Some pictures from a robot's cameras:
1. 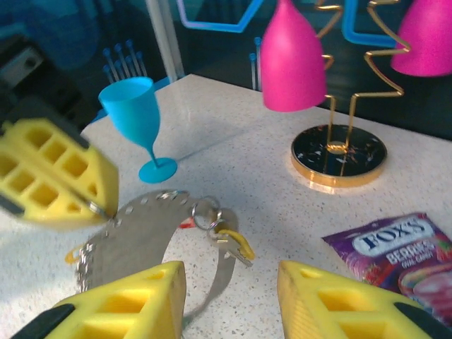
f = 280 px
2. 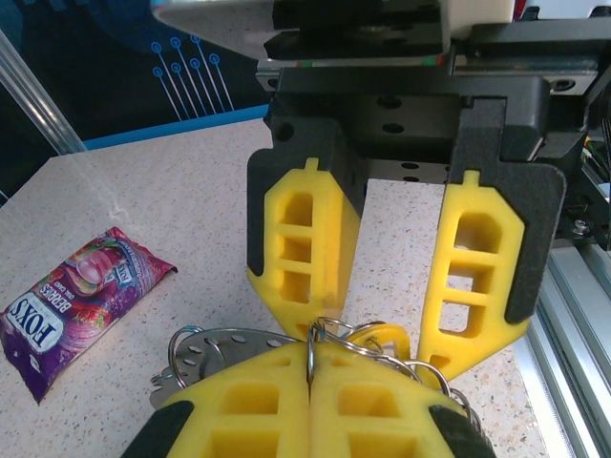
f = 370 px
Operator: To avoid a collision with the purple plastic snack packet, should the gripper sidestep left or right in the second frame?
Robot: right
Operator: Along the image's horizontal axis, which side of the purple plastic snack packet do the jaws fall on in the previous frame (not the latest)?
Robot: left
